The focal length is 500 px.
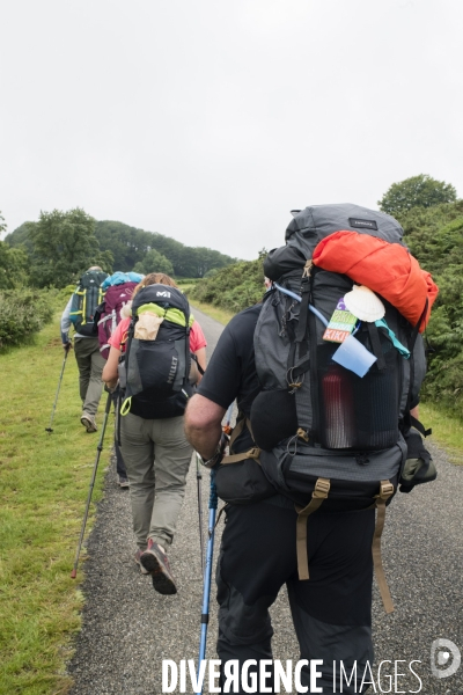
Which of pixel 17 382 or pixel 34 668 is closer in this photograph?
pixel 34 668

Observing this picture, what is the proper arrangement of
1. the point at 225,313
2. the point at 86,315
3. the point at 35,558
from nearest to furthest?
1. the point at 35,558
2. the point at 86,315
3. the point at 225,313

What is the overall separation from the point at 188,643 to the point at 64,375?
10.4 metres

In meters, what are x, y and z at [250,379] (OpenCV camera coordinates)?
(0.08, 0.14, 2.15)

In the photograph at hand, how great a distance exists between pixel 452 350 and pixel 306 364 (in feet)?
27.8

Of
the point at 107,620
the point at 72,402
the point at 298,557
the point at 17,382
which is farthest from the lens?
the point at 17,382

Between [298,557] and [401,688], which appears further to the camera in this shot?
[401,688]

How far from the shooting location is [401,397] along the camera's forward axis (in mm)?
1998

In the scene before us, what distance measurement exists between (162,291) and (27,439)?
17.0ft

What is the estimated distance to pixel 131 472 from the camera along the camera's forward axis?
3953 mm

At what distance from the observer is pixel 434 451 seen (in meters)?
7.08

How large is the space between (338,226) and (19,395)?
10.3 m

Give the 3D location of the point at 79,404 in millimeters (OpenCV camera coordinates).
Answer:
(-2984, 1123, 9859)

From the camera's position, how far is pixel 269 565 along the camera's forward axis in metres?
2.00

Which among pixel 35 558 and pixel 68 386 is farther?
pixel 68 386

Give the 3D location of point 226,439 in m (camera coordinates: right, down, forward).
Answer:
(-0.03, 0.46, 2.51)

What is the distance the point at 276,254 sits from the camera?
6.95 ft

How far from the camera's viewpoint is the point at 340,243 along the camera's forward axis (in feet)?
6.04

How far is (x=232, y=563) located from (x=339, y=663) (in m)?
0.55

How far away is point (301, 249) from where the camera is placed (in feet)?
6.64

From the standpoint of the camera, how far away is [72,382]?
1195 centimetres

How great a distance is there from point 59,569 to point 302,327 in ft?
10.5

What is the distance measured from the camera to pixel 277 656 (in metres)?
3.02
